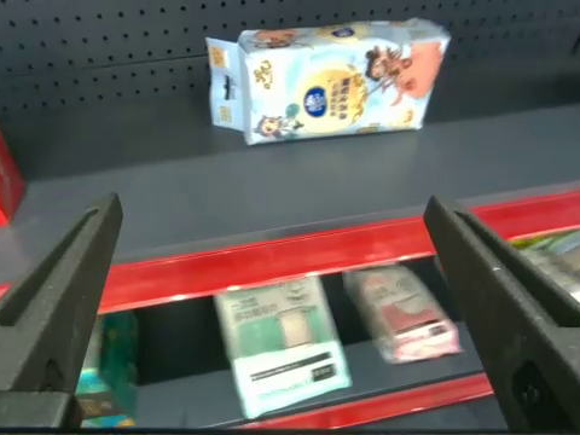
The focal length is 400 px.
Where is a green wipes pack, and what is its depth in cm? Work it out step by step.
Position in the image: (285, 351)
Opposite edges: (230, 357), (334, 329)
Size in the image = √((334 - 230)² + (357 - 329)²) = 108 px
Real size ≈ 18.0 cm
Distance = focal length × real size / size in the image = 400 × 18.0 / 108 = 66.7 cm
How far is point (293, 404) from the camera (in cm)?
64.6
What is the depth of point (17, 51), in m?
0.51
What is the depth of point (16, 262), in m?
0.36
